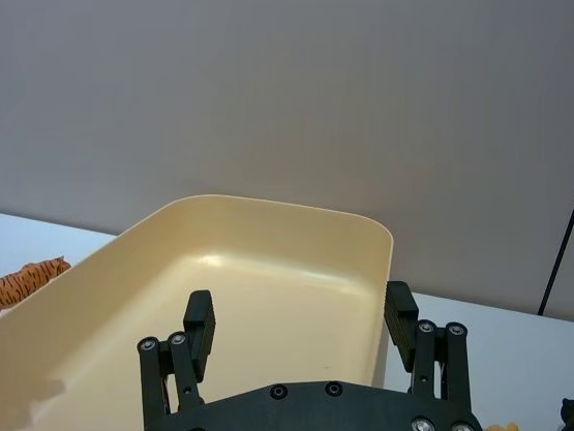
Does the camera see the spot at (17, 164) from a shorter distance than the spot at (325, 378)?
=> no
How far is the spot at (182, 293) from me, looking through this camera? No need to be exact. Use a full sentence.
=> Seen from the camera, the spot at (182, 293) lies at a depth of 44 cm.
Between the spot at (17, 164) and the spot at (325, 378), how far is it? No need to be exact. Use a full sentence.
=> The distance separating the spot at (325, 378) and the spot at (17, 164) is roughly 50 cm.
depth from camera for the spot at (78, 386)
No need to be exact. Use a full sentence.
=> The spot at (78, 386) appears at a camera distance of 33 cm.
